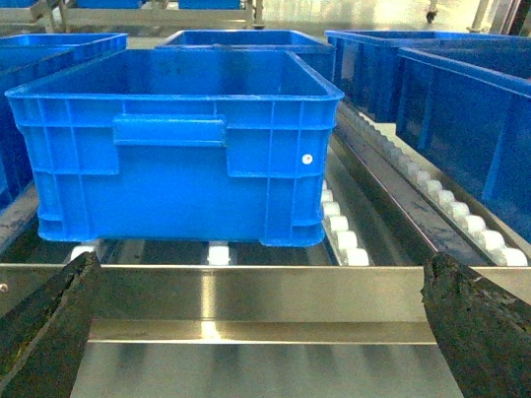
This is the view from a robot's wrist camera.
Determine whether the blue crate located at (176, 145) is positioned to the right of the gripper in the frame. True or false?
False
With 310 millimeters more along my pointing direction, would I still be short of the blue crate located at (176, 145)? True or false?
False
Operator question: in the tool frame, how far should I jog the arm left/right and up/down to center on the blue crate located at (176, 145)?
53 millimeters to the left / 84 millimeters down
